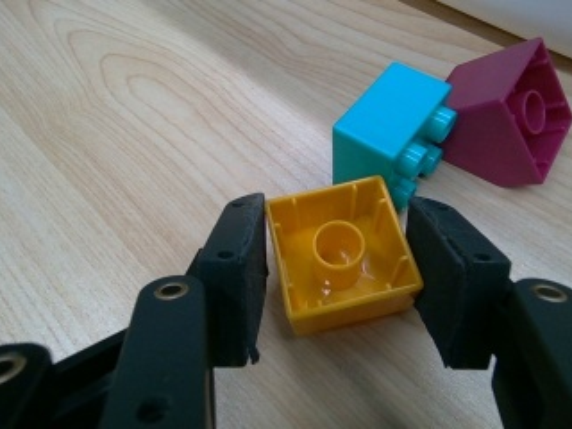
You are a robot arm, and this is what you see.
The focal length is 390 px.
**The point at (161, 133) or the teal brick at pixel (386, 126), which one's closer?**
the teal brick at pixel (386, 126)

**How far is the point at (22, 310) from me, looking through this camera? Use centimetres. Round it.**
12 cm

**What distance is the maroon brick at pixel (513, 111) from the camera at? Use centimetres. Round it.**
11 cm

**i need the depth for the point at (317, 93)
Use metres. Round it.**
0.15 m

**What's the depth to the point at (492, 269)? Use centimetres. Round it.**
7 cm

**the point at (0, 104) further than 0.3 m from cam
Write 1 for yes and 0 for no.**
0

